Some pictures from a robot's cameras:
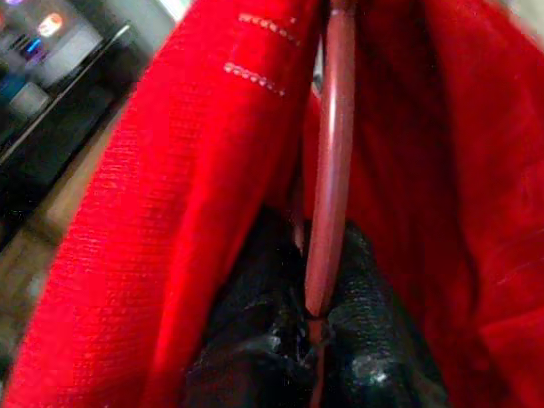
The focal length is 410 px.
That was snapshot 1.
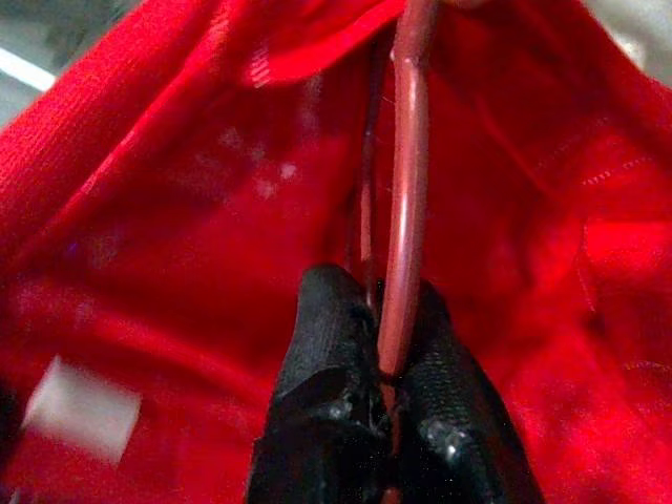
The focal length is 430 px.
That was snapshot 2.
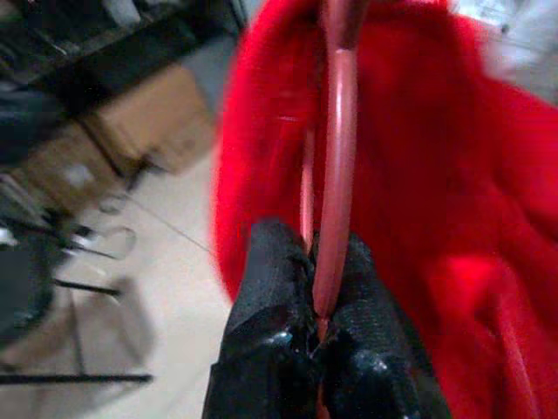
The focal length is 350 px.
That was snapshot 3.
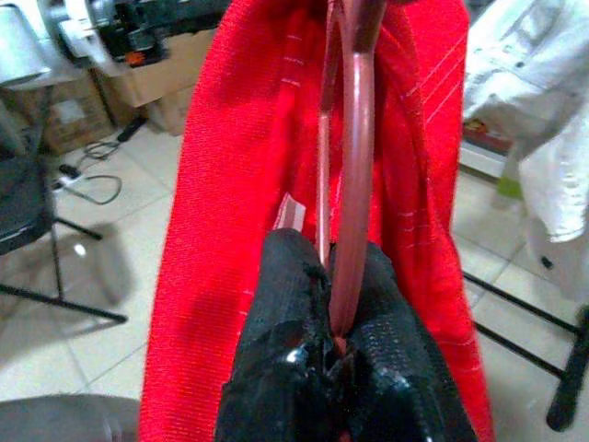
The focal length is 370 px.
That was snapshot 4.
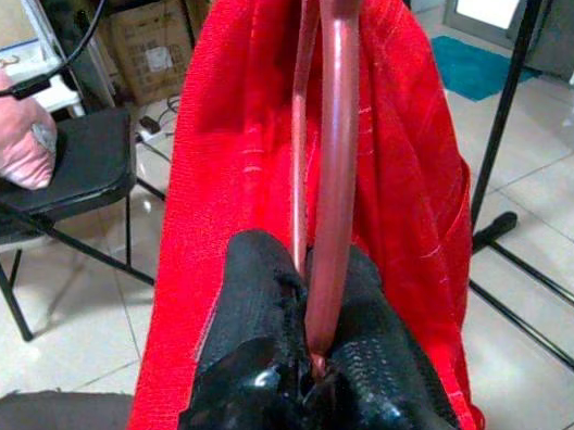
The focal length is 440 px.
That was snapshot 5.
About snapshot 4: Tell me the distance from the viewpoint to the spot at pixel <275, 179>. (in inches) About 5.0 inches from the camera.
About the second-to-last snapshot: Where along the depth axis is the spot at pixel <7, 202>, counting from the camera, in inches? It's about 34.4 inches away.
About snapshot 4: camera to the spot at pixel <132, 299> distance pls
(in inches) I'd estimate 43.2 inches.
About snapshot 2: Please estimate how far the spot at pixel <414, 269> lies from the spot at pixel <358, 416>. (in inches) About 0.8 inches apart.
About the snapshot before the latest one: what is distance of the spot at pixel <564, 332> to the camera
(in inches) It's about 36.4 inches away.
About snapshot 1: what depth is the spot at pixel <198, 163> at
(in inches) Its depth is about 2.6 inches.
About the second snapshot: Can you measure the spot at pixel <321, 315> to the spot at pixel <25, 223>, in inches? Around 2.6 inches, point to point.
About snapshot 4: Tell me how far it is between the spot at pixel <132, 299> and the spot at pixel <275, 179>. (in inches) Somewhere around 43.6 inches.
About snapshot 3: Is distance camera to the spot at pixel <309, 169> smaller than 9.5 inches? Yep
